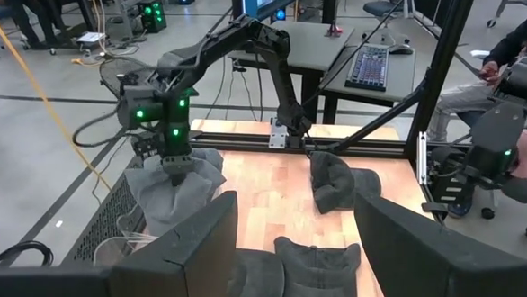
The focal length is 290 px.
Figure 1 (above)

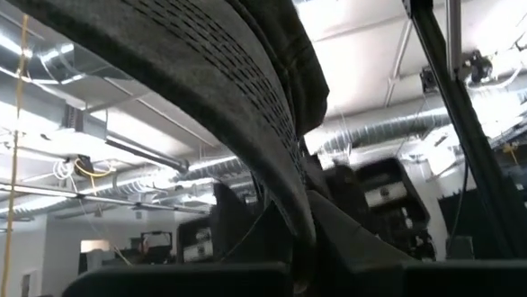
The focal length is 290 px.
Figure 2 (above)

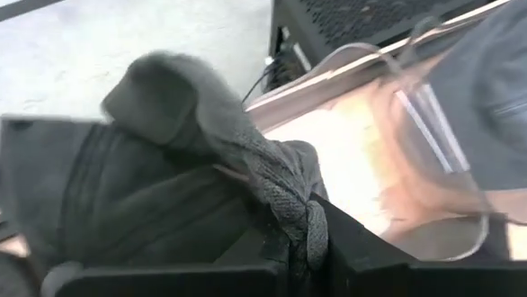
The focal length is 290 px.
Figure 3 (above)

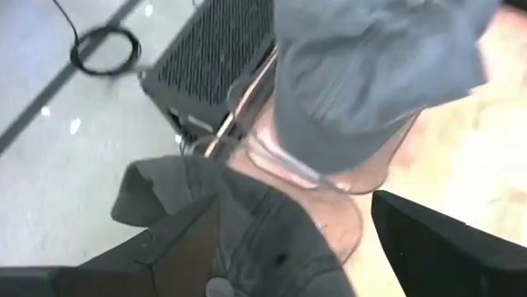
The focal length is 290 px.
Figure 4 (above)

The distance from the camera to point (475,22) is 25.6 cm.
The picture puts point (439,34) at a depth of 24.1 cm.
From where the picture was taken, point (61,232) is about 115.7 cm away.
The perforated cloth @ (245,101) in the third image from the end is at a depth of 7.9 cm.
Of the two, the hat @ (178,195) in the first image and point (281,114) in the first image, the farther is point (281,114) in the first image.
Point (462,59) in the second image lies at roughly 54.8 cm from the camera.
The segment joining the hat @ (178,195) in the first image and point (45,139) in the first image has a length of 264.4 cm.
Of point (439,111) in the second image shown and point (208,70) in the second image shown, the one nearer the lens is point (208,70) in the second image shown.
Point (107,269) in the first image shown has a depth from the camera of 3.7 cm.
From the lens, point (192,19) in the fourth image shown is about 81.2 cm away.
